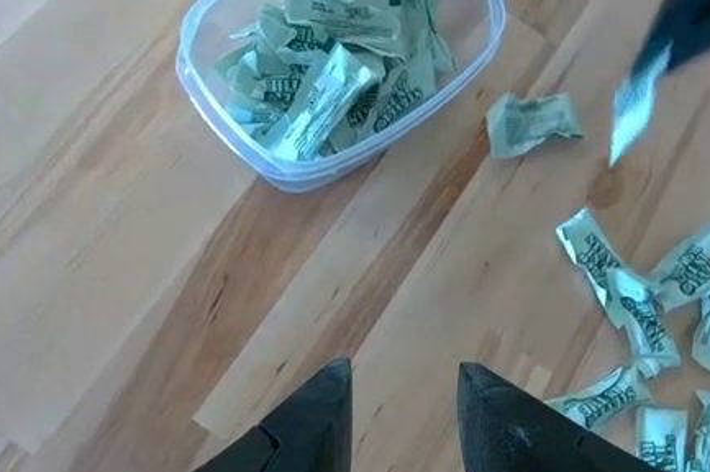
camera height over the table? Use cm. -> Roughly 24.8 cm
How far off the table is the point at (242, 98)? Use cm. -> Roughly 3.1 cm
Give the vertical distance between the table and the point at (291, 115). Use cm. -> Roughly 2.9 cm
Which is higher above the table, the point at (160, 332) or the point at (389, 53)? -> The point at (389, 53)
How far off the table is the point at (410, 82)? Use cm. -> Roughly 1.8 cm
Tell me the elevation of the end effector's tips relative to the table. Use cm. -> Roughly 14.0 cm
